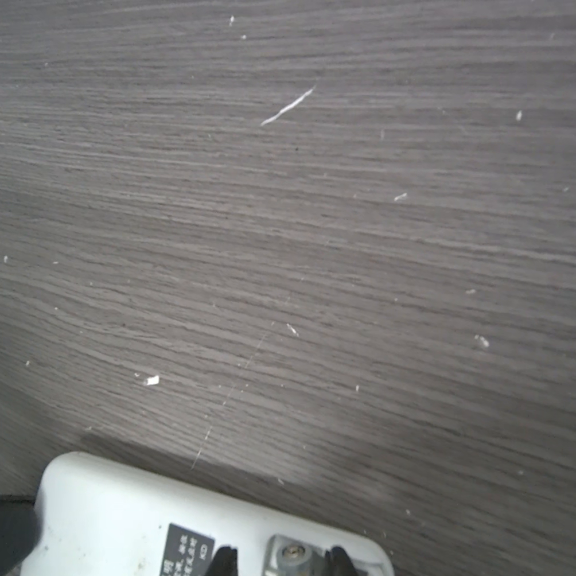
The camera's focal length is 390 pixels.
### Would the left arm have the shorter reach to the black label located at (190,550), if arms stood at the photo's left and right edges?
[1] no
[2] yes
2

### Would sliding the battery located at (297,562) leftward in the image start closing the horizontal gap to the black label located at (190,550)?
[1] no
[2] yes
2

